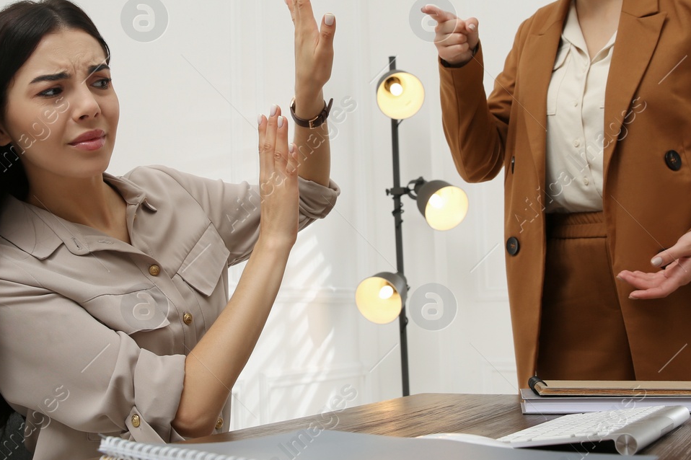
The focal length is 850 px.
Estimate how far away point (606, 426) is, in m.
0.787
